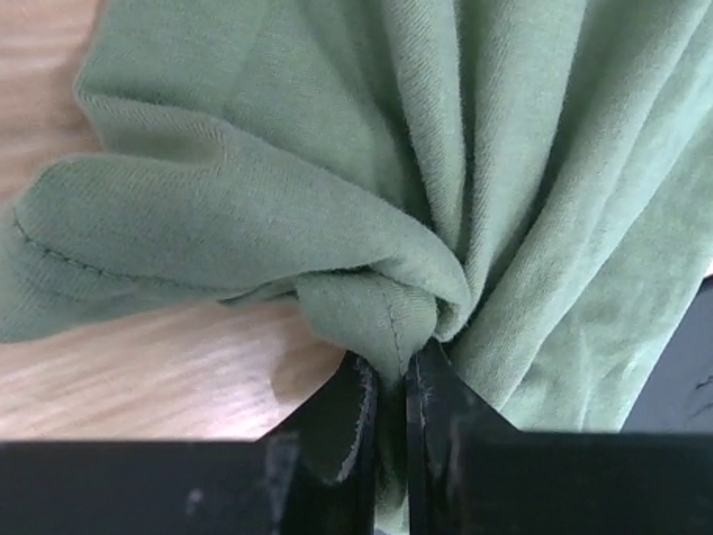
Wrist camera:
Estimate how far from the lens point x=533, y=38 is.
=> 0.130 meters
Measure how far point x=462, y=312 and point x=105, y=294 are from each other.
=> 0.077 meters
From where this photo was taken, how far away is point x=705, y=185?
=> 0.174 meters
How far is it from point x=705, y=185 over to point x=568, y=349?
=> 0.064 meters
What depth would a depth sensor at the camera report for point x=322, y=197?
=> 0.122 meters
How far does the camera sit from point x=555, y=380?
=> 0.180 meters
